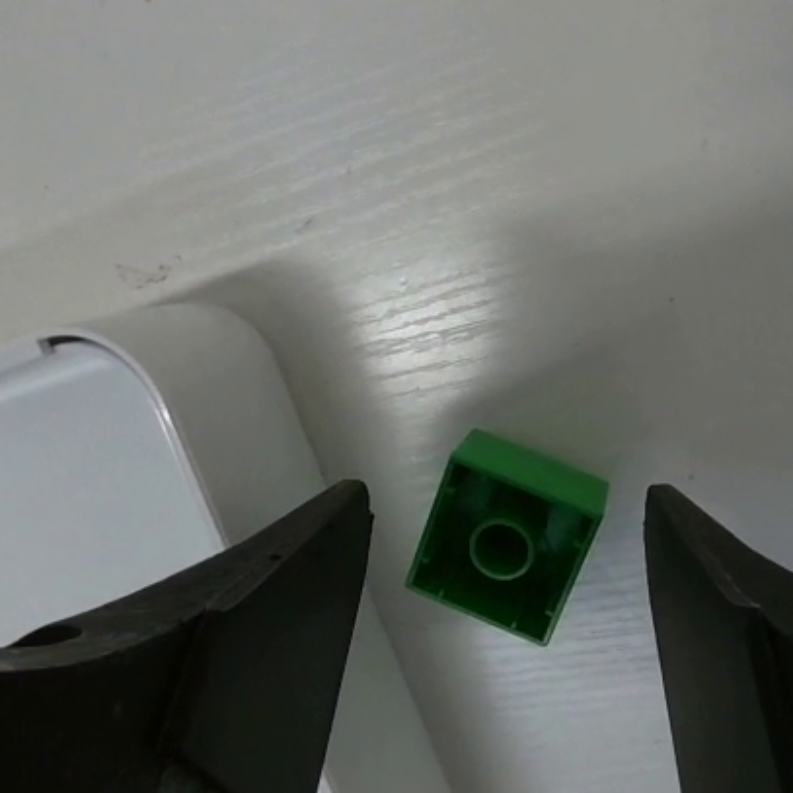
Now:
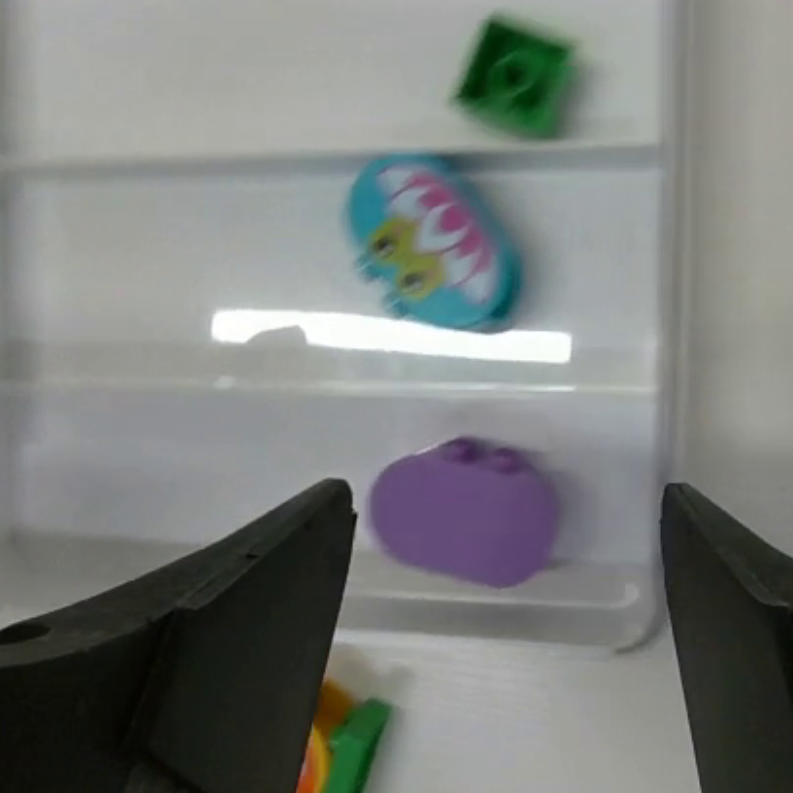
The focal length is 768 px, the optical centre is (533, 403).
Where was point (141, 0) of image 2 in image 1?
out of view
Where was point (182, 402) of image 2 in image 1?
out of view
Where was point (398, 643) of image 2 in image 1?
out of view
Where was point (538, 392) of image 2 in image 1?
out of view
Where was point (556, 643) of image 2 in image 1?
out of view
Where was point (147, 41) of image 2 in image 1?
out of view
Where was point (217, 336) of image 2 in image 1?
out of view
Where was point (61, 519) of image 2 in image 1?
out of view
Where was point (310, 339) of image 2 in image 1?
out of view
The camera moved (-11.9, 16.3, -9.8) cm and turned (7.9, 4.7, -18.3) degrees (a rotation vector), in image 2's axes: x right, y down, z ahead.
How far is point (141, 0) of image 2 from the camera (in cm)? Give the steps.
Match in image 1: out of view, so can't triangulate
Estimated depth: about 29.0 cm
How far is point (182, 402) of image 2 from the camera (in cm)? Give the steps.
Match in image 1: out of view, so can't triangulate
Estimated depth: about 29.7 cm
